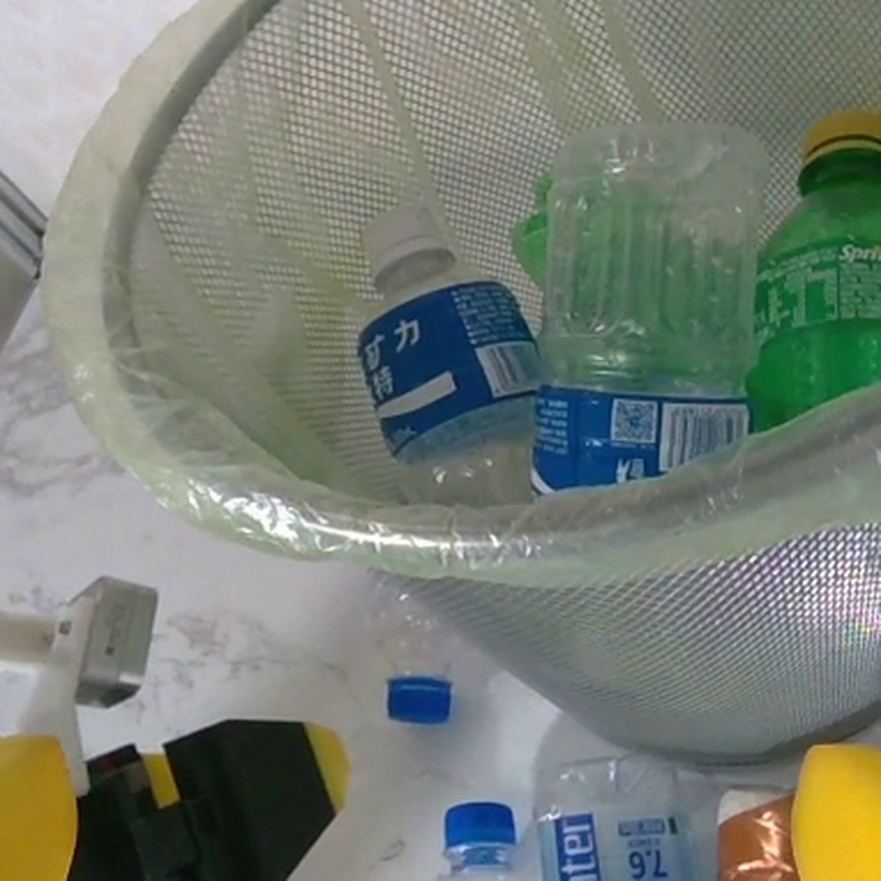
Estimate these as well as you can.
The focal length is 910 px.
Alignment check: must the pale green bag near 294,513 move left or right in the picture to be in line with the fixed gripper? right
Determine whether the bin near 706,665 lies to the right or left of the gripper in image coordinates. right
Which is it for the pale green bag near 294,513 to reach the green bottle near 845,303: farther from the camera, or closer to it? farther
